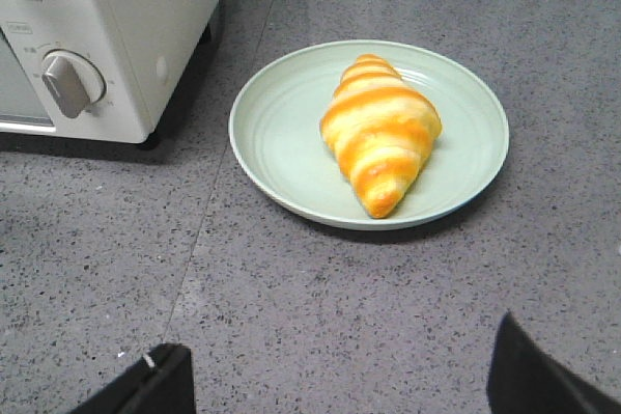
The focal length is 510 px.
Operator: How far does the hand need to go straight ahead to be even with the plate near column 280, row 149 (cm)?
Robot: Something like 27.8 cm.
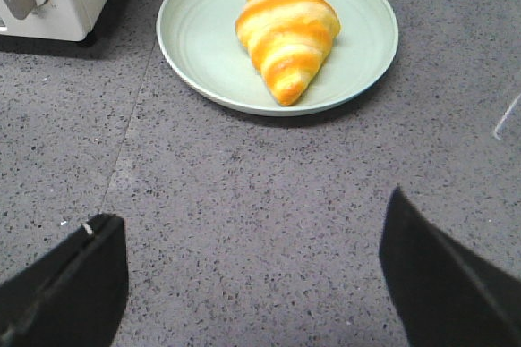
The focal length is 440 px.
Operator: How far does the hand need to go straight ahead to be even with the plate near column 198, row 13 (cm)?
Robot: Something like 31.1 cm.
